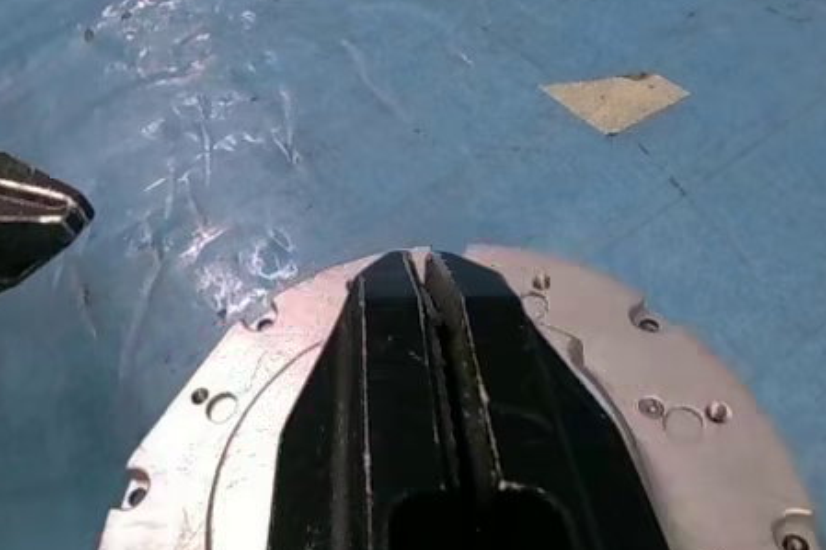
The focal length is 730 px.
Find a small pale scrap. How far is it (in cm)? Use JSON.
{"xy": [615, 102], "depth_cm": 19.0}
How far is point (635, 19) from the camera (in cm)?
20.8
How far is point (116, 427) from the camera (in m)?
0.175
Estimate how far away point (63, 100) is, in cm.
27.8
